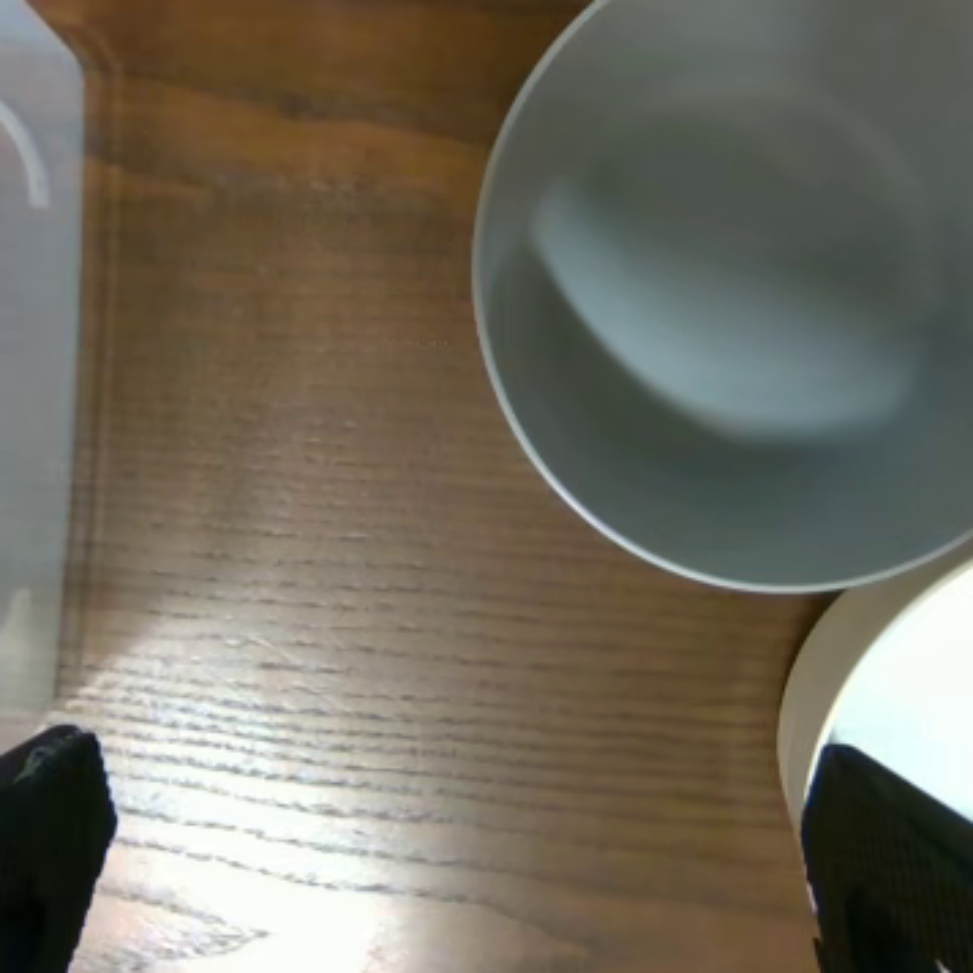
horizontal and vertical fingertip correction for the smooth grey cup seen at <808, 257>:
8.3 centimetres to the right and 3.5 centimetres up.
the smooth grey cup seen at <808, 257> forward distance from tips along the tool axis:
13.6 centimetres.
